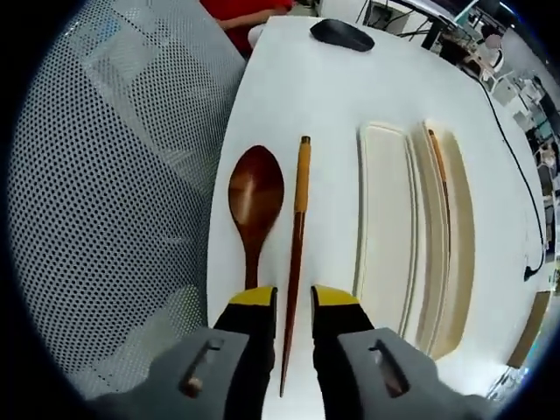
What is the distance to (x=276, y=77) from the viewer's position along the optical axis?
0.172 meters

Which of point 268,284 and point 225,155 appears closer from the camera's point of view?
point 268,284

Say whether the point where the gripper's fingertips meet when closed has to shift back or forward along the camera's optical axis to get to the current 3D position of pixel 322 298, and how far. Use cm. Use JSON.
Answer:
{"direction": "back", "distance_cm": 3.5}

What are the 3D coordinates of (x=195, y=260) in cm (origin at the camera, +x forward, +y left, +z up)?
(14.6, 8.4, -5.0)

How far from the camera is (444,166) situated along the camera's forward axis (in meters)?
0.145

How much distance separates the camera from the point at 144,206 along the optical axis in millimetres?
100

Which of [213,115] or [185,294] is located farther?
[213,115]

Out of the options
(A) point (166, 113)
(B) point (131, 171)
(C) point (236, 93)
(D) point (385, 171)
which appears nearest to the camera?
(B) point (131, 171)

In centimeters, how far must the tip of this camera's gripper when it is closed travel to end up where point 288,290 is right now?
1.4

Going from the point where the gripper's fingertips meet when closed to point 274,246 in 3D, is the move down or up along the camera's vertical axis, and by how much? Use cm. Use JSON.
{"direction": "up", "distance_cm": 2.6}

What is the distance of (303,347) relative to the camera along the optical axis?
114mm

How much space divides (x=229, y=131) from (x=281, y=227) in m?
0.099

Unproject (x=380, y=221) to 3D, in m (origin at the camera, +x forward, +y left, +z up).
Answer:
(0.136, -0.073, -0.013)

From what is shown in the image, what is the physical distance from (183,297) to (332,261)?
0.128 m

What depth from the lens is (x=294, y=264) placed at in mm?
128

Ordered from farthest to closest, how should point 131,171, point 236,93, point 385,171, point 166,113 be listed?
point 236,93 → point 385,171 → point 166,113 → point 131,171

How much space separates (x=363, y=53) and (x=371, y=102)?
12.4 cm

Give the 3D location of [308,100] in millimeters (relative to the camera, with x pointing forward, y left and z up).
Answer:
(163, -20, 105)

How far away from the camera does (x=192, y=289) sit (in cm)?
13.5

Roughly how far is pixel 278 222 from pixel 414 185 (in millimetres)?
128

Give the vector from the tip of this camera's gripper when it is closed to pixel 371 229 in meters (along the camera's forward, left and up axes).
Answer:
(0.007, -0.054, 0.036)

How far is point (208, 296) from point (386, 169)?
18.3 centimetres

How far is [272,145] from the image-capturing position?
150 millimetres

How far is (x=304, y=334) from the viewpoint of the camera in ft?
0.382

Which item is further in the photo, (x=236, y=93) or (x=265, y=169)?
(x=236, y=93)

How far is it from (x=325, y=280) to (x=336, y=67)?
0.773ft

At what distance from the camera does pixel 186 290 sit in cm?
13.0
